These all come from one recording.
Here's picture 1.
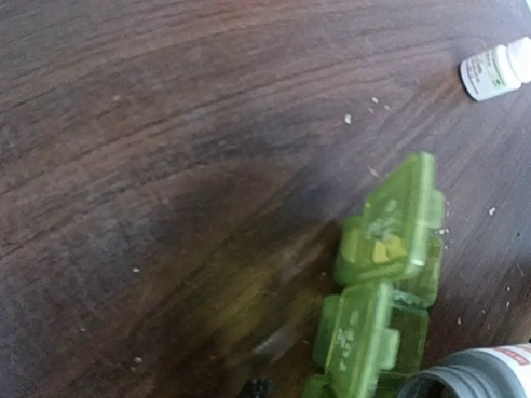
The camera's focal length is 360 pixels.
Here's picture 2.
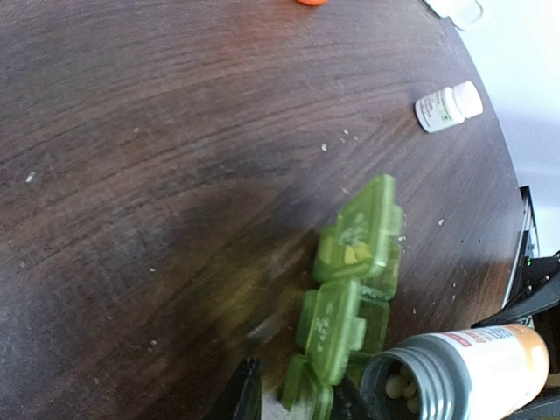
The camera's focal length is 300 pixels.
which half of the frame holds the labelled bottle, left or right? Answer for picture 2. Right
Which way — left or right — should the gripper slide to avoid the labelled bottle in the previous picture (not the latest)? Left
